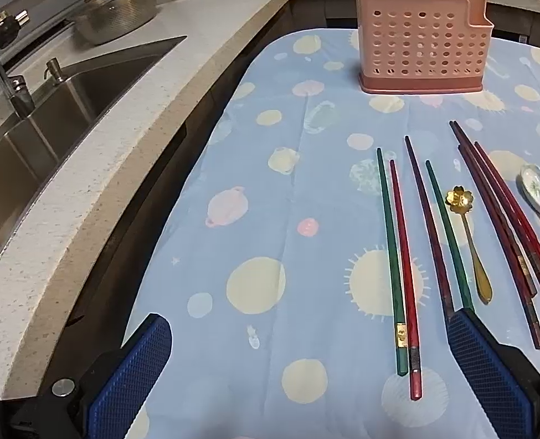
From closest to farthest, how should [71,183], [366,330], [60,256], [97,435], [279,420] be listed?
[97,435]
[279,420]
[366,330]
[60,256]
[71,183]

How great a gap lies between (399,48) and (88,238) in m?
0.417

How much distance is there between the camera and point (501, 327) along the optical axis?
0.210m

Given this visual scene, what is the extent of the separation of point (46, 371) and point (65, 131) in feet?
2.085

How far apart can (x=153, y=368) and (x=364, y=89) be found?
43.9cm

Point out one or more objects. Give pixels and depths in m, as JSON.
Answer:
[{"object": "gold flower spoon", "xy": [470, 241], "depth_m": 0.264}, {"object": "blue dotted cloth", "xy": [262, 197], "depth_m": 0.343}, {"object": "pink perforated utensil holder", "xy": [423, 39], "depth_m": 0.352}, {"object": "sink", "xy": [30, 164], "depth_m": 0.637}]

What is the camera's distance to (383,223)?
29.6cm

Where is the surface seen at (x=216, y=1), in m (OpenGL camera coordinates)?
(-0.149, 0.546, -0.728)

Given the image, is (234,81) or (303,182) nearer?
(303,182)

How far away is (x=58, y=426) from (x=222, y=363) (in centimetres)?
20.3

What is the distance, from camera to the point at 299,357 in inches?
9.37

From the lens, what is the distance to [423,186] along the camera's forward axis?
31.1cm

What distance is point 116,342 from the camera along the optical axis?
0.321m

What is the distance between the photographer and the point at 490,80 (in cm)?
41.3

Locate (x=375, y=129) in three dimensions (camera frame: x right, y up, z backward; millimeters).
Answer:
(122, 105, -377)

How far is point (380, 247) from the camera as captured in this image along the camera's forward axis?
28.1cm

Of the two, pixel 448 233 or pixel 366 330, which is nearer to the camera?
pixel 366 330

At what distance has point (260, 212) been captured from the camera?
332 mm
